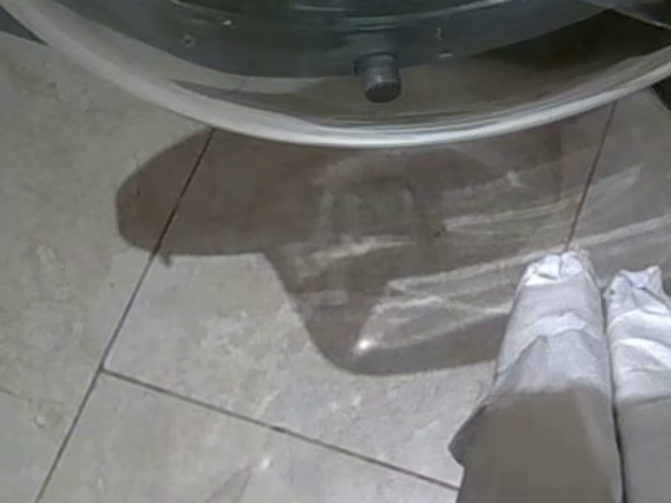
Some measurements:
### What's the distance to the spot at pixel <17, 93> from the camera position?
It's roughly 101.2 cm from the lens.

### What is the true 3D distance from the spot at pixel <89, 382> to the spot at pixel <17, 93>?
Best guess: 30.1 cm.

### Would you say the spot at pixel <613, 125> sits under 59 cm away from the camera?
No

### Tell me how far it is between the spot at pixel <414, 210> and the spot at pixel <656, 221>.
Roughly 22.1 cm.

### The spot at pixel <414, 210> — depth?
Looks like 90.8 cm.

